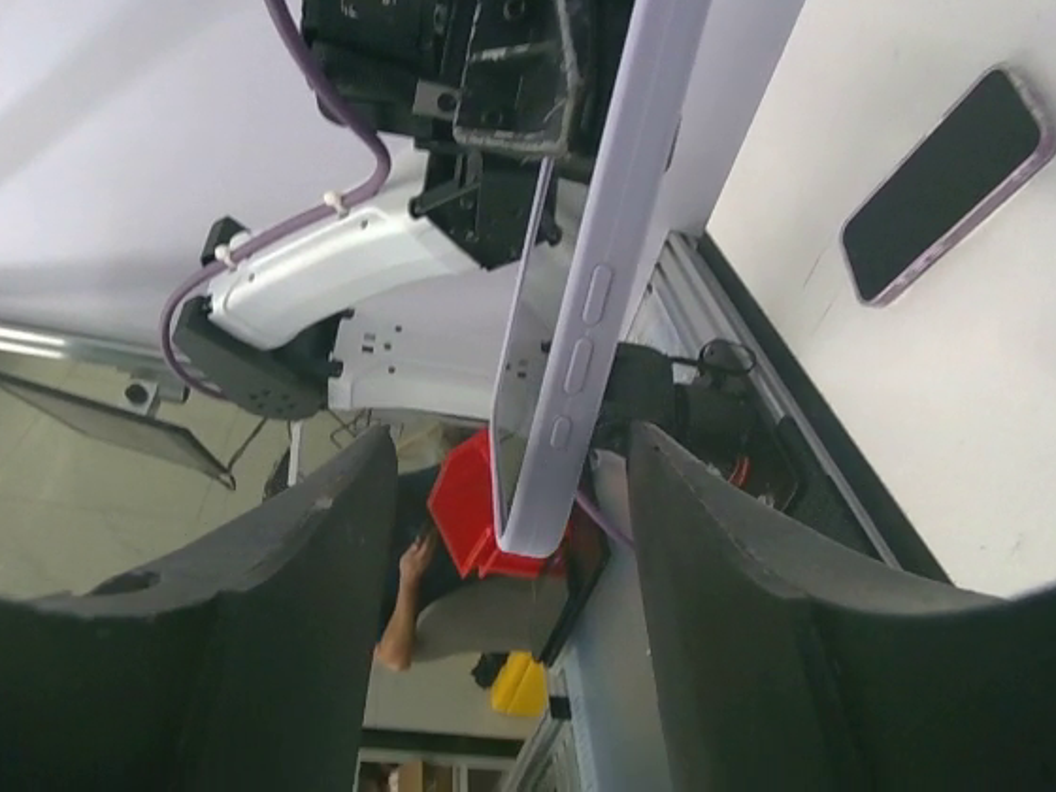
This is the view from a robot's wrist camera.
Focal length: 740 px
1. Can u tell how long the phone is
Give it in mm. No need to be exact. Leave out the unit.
148
